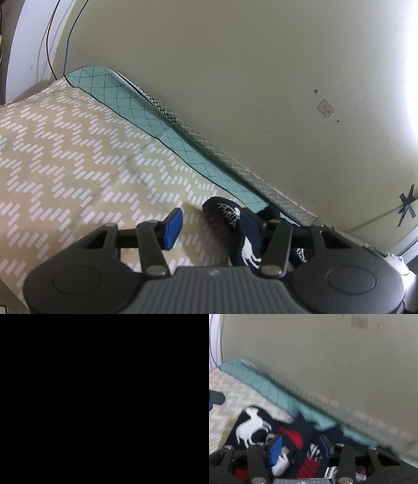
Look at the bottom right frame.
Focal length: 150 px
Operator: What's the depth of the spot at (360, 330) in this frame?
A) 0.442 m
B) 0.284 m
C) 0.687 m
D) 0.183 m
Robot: B
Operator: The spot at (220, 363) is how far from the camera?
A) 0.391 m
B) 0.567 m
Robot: B
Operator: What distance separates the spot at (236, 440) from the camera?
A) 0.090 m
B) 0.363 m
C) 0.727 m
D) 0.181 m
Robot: D
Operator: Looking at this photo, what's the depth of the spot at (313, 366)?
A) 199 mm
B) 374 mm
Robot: B
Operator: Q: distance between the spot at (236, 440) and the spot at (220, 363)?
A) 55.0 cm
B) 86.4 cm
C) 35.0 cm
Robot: A
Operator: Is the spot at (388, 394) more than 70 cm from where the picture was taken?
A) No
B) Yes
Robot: A
